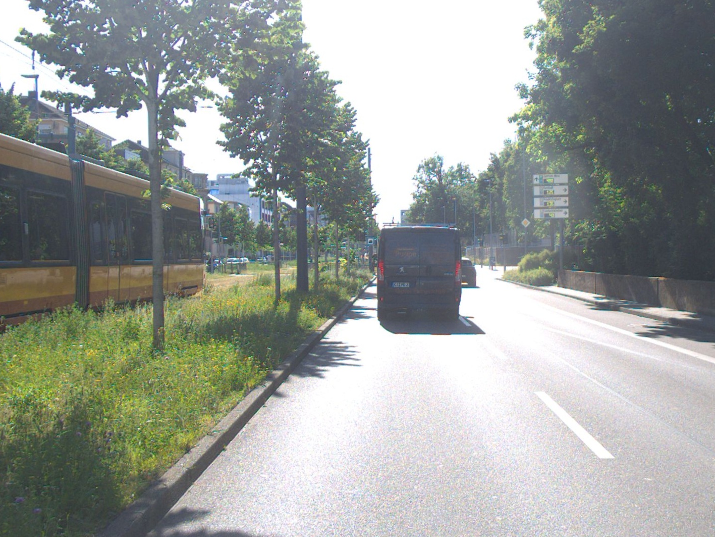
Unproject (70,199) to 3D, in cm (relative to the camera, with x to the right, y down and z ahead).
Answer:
(-563, -130, 1645)

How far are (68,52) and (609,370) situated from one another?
7.87 meters

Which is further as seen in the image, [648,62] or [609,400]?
[648,62]

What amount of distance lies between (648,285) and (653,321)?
209 inches

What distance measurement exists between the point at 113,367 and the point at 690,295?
1642cm

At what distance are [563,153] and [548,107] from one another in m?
11.1

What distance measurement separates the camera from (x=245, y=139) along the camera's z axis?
769 inches

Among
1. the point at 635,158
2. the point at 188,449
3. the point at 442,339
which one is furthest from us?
the point at 635,158

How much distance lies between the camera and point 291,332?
14.0m

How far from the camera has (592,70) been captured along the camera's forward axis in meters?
26.5

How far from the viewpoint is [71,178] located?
1653cm

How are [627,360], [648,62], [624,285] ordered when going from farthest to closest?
[624,285] → [648,62] → [627,360]

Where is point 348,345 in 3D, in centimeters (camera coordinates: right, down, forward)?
(-14, 125, 1385)

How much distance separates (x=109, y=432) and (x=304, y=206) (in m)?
19.4

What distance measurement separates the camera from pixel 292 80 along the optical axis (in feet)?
62.2

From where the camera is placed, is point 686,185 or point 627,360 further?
point 686,185

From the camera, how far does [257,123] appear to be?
20.8m

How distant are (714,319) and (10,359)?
14.7 m

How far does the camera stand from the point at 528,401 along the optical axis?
28.6 ft

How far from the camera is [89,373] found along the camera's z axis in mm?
9026

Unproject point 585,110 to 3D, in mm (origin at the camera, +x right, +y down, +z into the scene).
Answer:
(6597, -4353, 23185)

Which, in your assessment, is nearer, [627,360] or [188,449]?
[188,449]

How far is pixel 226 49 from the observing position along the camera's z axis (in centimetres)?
992
